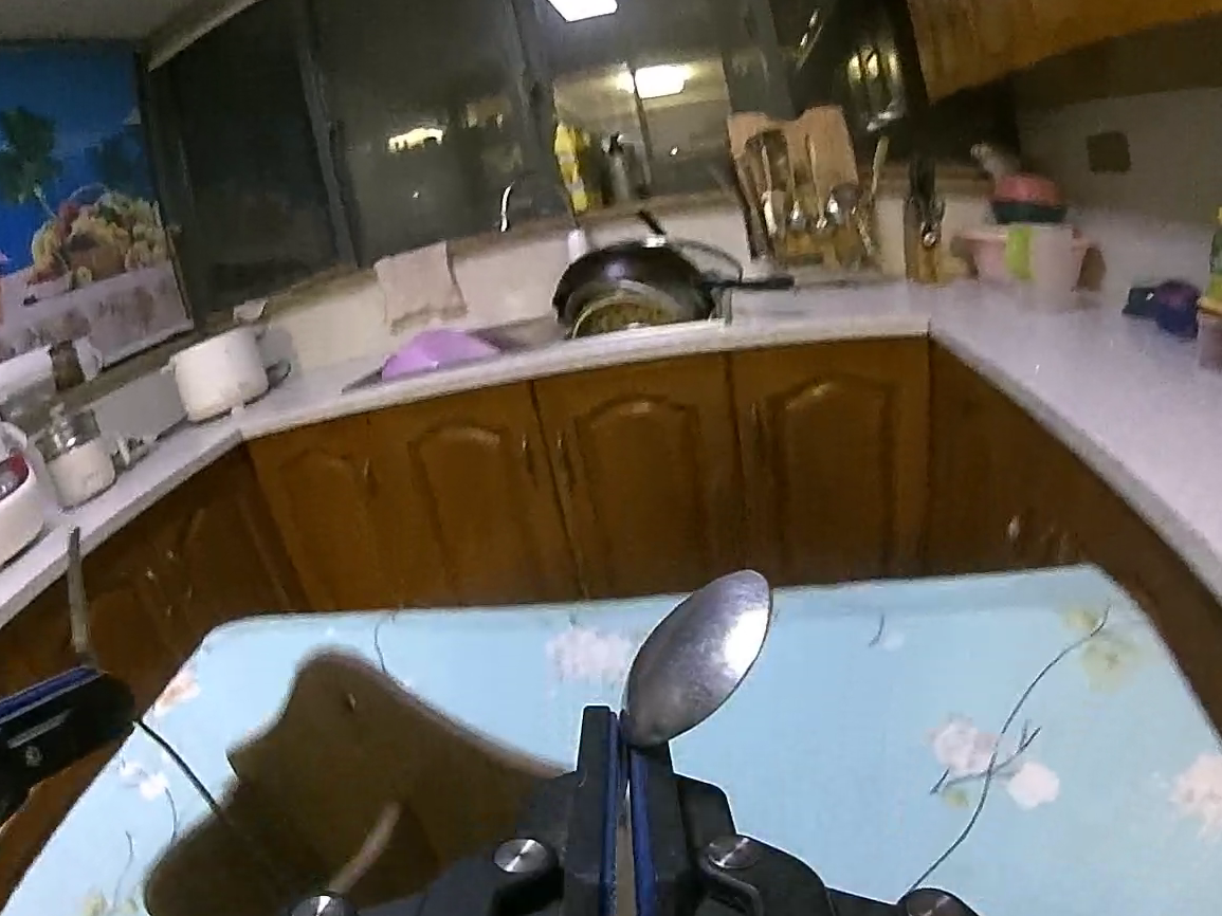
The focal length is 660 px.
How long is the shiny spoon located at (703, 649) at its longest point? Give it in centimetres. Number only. 3.8
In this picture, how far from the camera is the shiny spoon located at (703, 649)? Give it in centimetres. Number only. 11.1
